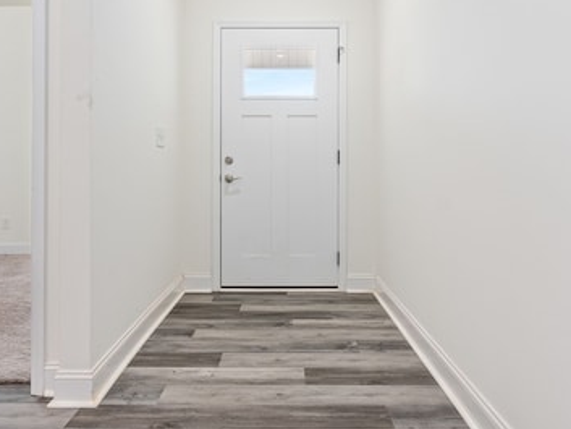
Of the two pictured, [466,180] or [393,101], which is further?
[393,101]

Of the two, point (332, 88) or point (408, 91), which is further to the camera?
point (332, 88)

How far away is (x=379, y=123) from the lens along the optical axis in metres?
3.50

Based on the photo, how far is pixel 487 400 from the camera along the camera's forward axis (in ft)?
5.61

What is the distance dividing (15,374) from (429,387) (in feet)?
5.82

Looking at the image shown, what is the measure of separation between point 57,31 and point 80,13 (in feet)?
0.37

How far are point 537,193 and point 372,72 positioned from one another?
2.50 meters

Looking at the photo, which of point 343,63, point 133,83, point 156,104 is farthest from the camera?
point 343,63

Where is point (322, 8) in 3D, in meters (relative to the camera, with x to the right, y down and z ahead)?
(0.28, -1.54, 3.59)

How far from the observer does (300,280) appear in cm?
380

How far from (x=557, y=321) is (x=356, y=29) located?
2874 millimetres

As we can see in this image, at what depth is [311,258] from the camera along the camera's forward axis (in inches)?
149

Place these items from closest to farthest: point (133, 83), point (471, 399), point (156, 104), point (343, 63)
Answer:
point (471, 399)
point (133, 83)
point (156, 104)
point (343, 63)

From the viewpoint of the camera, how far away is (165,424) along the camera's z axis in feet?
5.87

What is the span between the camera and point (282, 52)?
3.64m

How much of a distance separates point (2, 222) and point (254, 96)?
11.5 ft

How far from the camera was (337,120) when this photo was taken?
145 inches

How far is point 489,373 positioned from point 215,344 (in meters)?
1.39

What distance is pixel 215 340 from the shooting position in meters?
2.66

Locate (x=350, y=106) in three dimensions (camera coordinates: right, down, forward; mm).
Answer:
(484, -822, 3658)

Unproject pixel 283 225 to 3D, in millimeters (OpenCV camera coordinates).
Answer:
(-15, 77, 3754)

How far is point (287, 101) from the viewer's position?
3677 mm

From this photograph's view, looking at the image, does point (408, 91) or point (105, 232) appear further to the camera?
point (408, 91)
